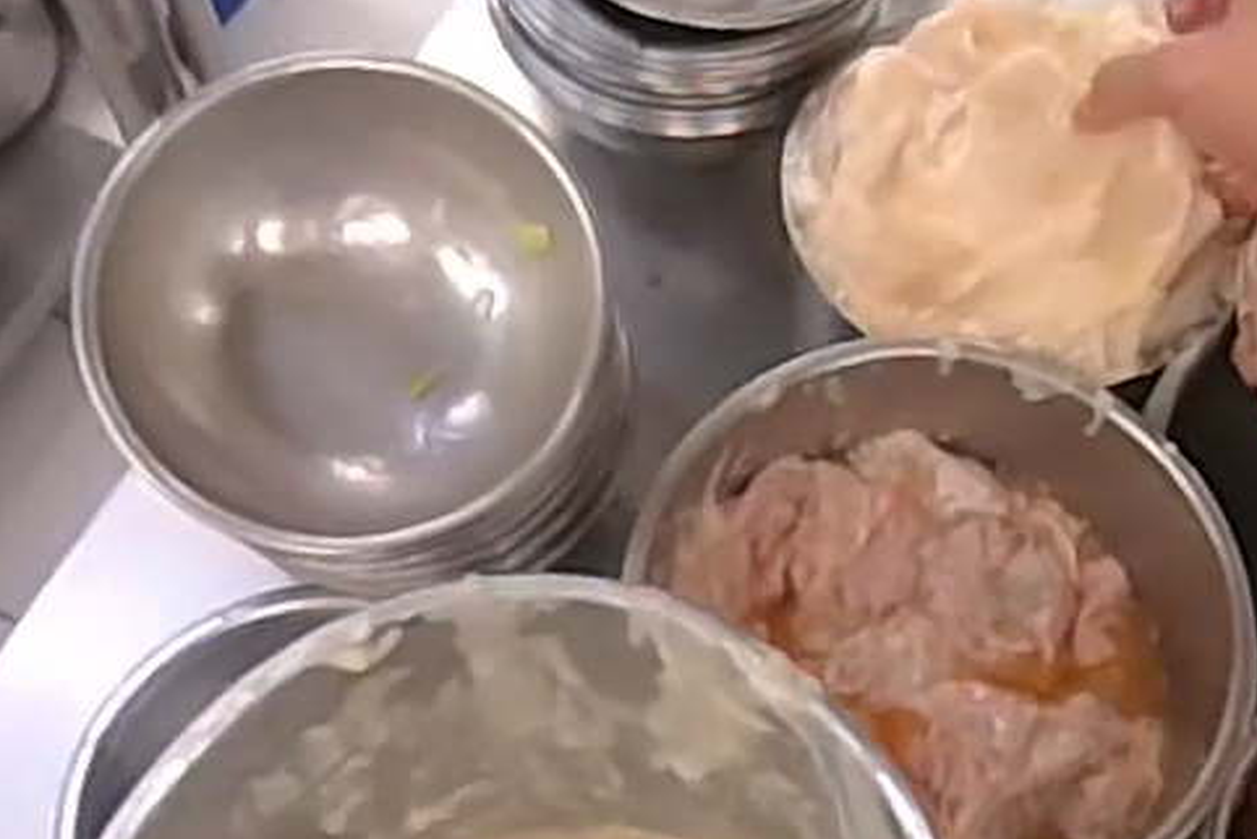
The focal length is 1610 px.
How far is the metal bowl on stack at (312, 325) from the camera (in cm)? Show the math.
Opposite edges: (69, 325), (618, 325)
Actual size: about 18.0 cm
Size in pixels = 618 - 69 = 549 px
Depth = focal length * actual size / size in pixels = 1610 * 18.0 / 549 = 52.8 cm
